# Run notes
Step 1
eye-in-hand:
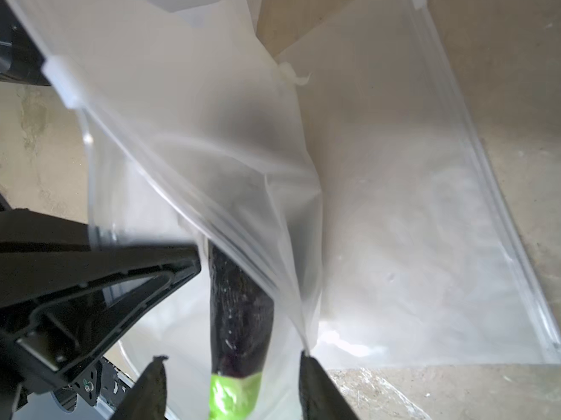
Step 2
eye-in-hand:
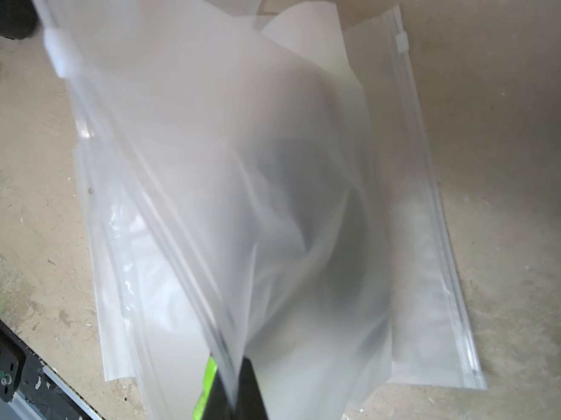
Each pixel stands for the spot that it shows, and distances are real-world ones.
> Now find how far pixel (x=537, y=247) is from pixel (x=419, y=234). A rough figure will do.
Approximately 6 cm
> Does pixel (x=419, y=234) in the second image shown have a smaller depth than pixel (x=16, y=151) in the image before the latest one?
Yes
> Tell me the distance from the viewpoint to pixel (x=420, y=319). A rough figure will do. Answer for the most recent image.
Approximately 23 cm
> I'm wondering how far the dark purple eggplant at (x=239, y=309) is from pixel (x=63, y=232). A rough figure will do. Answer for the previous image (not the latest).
Approximately 8 cm
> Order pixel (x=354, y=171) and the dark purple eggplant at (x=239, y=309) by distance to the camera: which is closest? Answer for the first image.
The dark purple eggplant at (x=239, y=309)
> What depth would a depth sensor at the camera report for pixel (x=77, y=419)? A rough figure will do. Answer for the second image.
Approximately 31 cm
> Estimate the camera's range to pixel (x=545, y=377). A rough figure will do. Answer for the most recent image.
Approximately 21 cm
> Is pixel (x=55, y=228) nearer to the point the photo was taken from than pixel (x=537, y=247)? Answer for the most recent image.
No
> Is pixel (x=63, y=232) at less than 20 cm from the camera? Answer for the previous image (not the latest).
Yes
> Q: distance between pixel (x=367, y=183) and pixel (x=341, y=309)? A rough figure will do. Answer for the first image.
Approximately 10 cm
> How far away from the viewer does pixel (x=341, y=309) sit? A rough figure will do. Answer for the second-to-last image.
Approximately 25 cm
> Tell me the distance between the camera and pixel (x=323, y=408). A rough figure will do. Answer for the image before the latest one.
Approximately 8 cm
